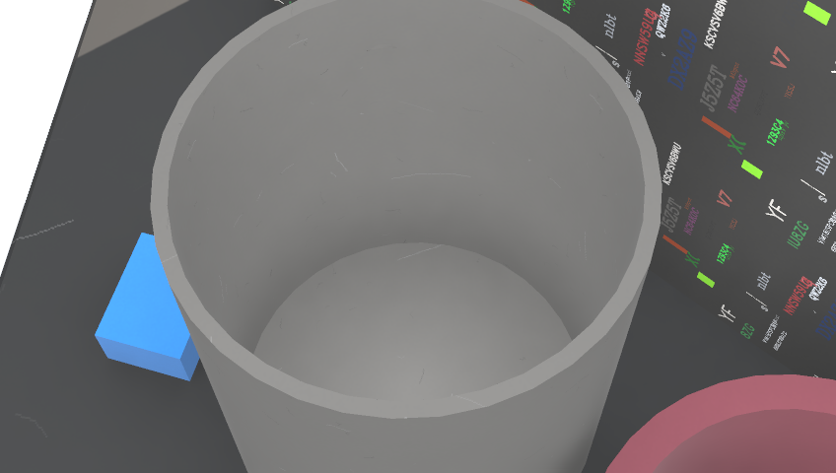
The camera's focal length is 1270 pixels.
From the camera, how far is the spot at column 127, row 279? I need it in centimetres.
about 32.1 cm
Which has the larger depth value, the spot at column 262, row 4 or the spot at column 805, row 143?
the spot at column 262, row 4
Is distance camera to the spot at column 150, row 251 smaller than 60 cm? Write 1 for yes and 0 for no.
1
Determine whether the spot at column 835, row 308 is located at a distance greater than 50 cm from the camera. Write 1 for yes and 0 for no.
0
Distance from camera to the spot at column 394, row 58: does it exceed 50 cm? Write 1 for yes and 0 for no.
0
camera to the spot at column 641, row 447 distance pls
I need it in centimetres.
about 26.3 cm
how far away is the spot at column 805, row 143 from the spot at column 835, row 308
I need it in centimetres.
about 5.2 cm
